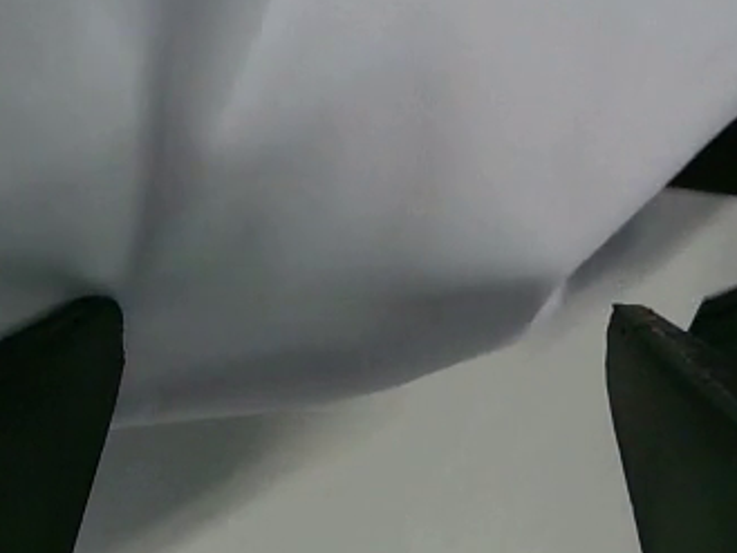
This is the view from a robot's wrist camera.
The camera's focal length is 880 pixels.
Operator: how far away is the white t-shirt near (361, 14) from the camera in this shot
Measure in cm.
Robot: Somewhere near 13.4 centimeters.
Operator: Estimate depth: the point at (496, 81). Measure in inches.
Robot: Somewhere near 5.9 inches.
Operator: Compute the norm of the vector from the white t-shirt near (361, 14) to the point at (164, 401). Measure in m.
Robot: Looks like 0.076 meters.
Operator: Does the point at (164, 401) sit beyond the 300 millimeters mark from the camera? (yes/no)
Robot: no
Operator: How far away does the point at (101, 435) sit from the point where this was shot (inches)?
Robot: Estimated at 5.8 inches.
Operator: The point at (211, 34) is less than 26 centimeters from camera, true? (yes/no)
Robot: yes
